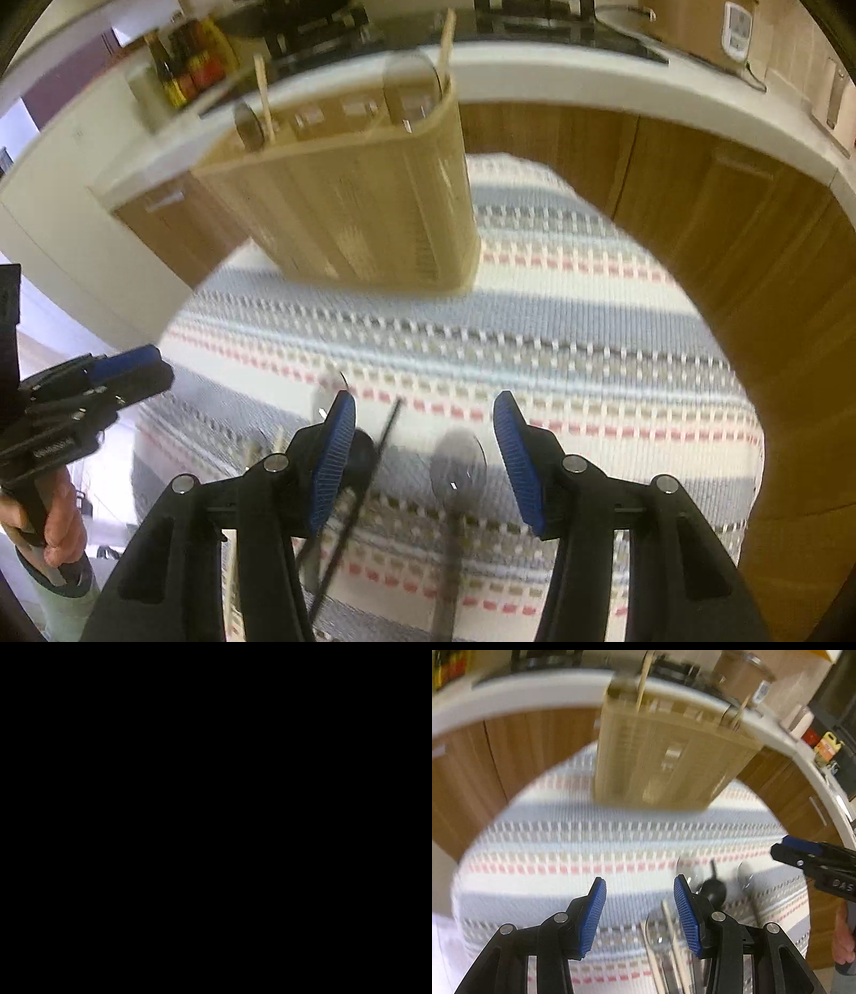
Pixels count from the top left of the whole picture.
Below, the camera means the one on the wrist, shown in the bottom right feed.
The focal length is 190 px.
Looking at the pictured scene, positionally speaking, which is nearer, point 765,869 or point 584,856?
point 584,856

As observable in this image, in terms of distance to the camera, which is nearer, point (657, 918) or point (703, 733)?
point (703, 733)

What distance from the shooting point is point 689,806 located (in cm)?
27.9

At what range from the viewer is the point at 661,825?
26.0 cm

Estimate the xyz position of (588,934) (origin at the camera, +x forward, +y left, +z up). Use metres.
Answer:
(0.073, 0.026, -0.051)

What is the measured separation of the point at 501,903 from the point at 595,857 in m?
0.13

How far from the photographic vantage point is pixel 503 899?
153 millimetres

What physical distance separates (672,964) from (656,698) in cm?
30.4

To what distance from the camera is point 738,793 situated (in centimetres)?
35.7

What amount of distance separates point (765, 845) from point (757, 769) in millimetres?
529

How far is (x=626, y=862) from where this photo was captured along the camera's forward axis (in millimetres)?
218

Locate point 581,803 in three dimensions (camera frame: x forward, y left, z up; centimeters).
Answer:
(24.5, 8.4, 2.6)

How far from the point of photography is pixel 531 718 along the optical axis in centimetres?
27.1

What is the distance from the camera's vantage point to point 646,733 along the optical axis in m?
0.16

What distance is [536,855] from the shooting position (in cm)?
19.1

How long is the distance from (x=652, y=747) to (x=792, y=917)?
36.7 centimetres

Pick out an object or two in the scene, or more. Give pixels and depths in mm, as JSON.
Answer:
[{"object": "black ladle-shaped utensil", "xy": [714, 889], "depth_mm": 212}]
